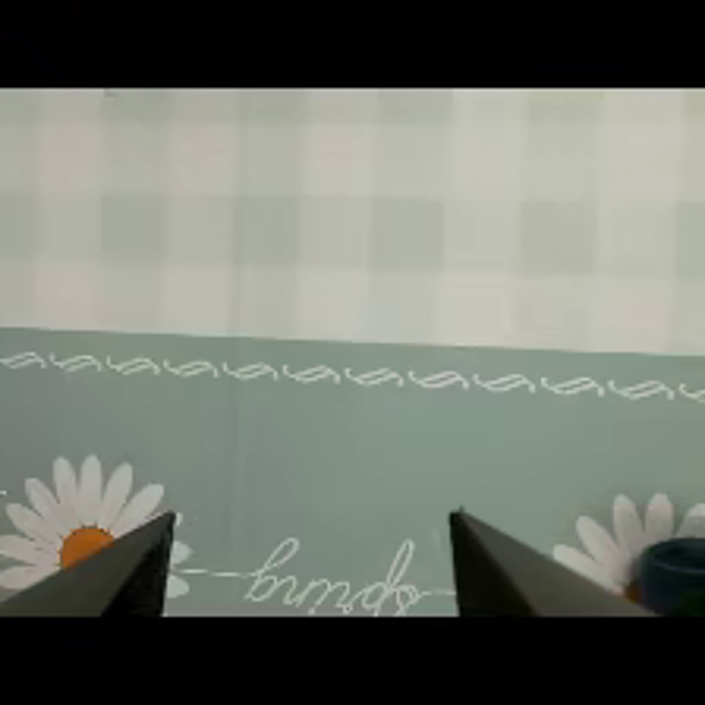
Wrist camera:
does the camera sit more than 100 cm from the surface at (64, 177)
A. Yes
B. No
B
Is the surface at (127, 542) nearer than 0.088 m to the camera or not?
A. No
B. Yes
A
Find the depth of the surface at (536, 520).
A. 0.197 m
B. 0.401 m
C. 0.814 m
B
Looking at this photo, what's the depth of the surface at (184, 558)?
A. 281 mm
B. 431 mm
B
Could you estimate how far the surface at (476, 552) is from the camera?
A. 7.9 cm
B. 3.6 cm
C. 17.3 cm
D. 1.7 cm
C
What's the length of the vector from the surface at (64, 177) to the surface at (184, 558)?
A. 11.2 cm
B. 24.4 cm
B
